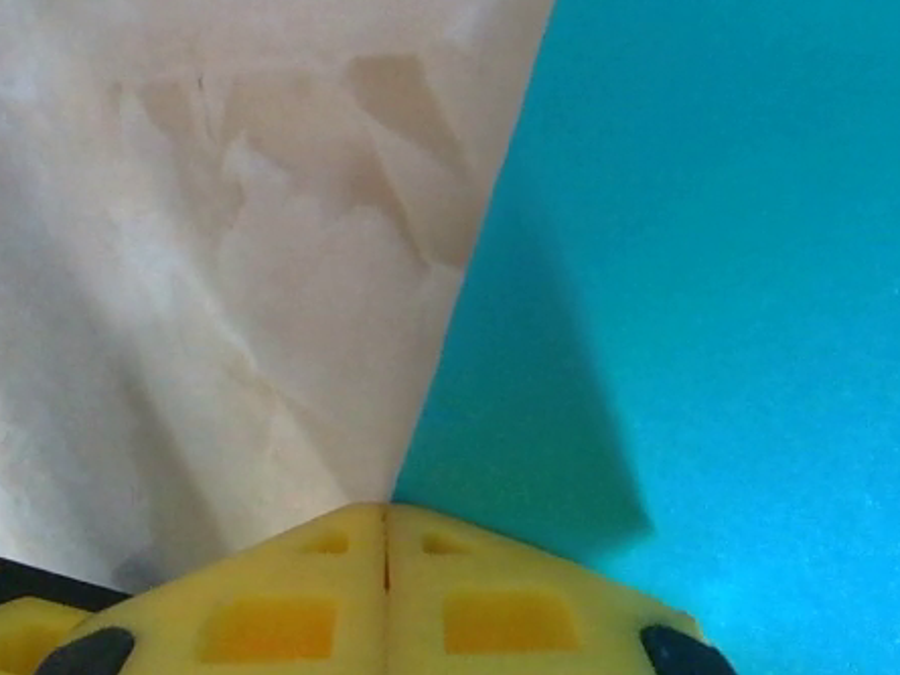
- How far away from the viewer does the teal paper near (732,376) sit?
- 6.0cm
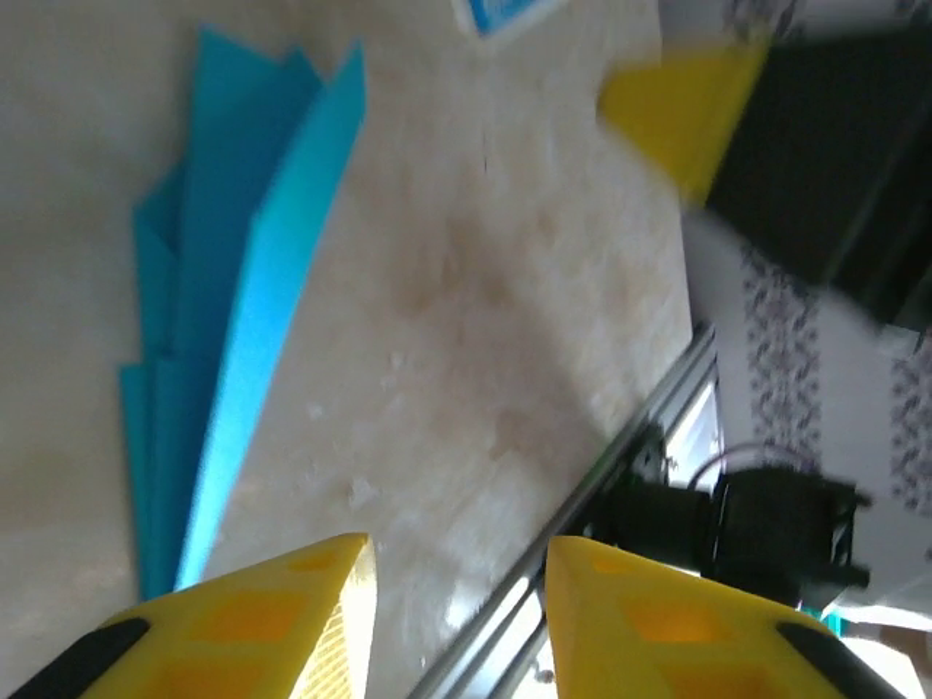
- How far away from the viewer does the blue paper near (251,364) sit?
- 17.9cm
